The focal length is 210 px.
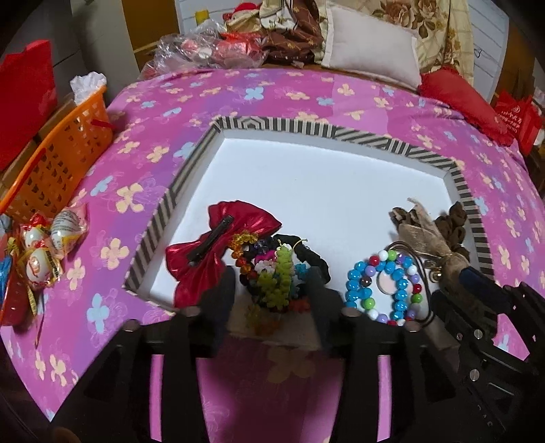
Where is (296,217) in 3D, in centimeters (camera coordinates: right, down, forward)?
(2.6, -0.5, 19.7)

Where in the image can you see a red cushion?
(460, 98)

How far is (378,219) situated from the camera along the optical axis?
0.630 ft

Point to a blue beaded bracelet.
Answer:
(381, 286)

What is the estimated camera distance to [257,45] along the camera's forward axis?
55.3 cm

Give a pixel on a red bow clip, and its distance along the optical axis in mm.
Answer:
(218, 251), 166 mm

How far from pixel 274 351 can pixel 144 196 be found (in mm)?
217

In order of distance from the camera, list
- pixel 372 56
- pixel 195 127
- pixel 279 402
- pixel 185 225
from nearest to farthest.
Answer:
pixel 279 402
pixel 185 225
pixel 195 127
pixel 372 56

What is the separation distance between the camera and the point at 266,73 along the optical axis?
0.450 metres

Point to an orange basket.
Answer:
[58, 160]

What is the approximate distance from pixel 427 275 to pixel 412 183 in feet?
0.401

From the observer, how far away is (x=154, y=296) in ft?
0.522

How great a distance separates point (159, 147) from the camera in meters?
0.282

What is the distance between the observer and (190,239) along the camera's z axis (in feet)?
0.620

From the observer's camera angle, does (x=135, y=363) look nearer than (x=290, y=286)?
Yes

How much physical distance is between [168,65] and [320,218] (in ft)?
2.252

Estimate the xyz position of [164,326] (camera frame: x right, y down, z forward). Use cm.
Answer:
(-4.4, 4.3, 7.3)

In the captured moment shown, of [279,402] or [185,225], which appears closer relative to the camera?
[279,402]

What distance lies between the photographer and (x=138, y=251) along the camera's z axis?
5.70 inches

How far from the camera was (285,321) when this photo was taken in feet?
0.483

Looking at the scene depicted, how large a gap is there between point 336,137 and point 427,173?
0.469ft
